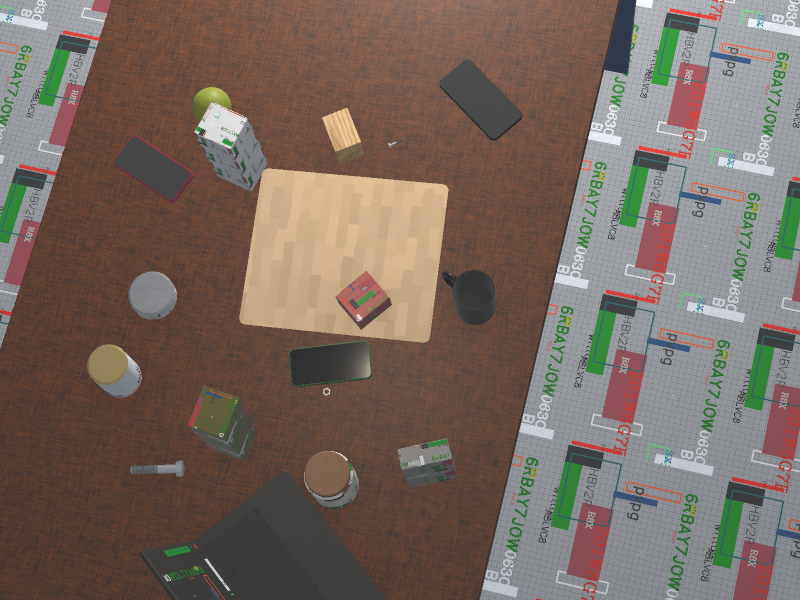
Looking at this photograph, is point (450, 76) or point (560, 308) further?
point (560, 308)

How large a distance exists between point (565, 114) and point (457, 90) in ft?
0.683

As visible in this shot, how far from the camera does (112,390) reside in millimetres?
2994

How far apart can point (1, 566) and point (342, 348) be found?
72.2cm

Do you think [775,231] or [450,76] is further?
[775,231]

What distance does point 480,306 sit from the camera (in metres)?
3.039

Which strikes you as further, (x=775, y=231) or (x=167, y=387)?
(x=775, y=231)

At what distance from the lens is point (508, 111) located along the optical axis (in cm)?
313.5

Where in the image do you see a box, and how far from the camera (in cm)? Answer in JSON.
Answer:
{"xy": [427, 463], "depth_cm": 278.8}

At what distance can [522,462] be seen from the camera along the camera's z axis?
12.210 feet

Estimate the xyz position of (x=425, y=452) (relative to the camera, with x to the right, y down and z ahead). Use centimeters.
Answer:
(4.3, 25.5, 279.3)

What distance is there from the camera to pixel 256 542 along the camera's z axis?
2947 mm

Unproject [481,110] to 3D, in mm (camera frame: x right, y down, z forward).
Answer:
(153, -356, 3140)

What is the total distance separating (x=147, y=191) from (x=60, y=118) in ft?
3.217

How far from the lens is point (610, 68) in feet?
12.948

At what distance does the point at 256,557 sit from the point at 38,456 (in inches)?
17.66

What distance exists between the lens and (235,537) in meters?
2.951

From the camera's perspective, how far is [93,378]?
295.5cm

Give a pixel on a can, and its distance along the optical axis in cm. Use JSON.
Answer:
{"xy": [152, 295], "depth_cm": 306.6}
